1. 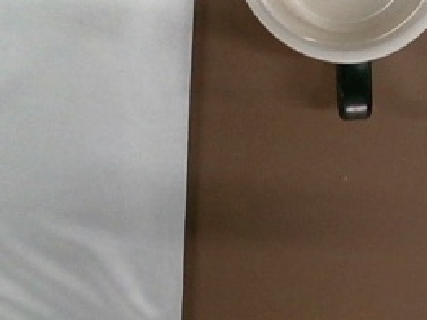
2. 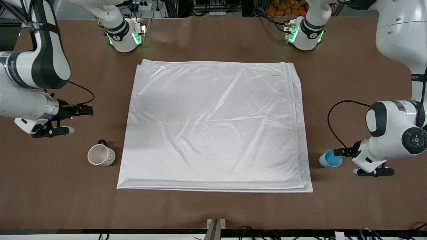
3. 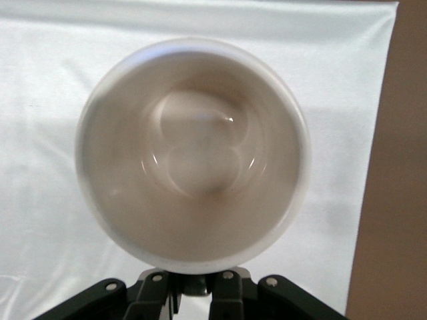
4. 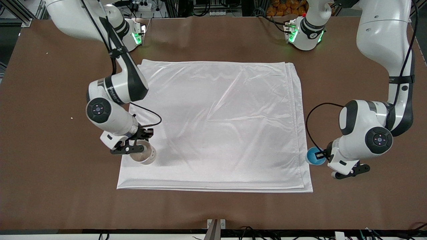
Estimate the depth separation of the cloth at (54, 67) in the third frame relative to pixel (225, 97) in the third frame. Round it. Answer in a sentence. I'd say 12 cm.
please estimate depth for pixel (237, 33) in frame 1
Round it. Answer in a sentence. I'd say 36 cm.
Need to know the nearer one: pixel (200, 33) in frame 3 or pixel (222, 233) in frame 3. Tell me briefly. Should be pixel (222, 233) in frame 3.
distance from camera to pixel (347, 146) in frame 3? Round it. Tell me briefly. Somewhere near 29 cm.
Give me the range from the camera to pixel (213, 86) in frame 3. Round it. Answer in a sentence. Its depth is about 16 cm.
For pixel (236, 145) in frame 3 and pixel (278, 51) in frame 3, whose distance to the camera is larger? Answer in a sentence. I think pixel (278, 51) in frame 3.
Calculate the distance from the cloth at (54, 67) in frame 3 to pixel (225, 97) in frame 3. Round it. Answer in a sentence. I get 23 cm.
